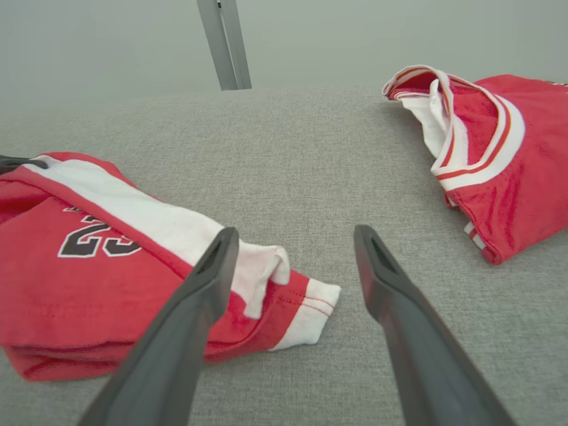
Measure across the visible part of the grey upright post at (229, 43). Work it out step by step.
Actual size ≈ 7.8 cm
Edges: (208, 47), (243, 41)
Size in pixels = √((243 − 208)² + (47 − 41)²) = 36 px
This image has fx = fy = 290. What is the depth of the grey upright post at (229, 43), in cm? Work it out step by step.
Distance = focal length × actual size / size in pixels = 290 × 7.8 / 36 = 62.8 cm
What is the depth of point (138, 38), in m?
0.62
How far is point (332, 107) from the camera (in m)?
0.31
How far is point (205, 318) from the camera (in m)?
0.08
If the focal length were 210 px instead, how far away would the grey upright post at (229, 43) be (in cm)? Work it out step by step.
Distance = focal length × actual size / size in pixels = 210 × 7.8 / 36 = 45.5 cm
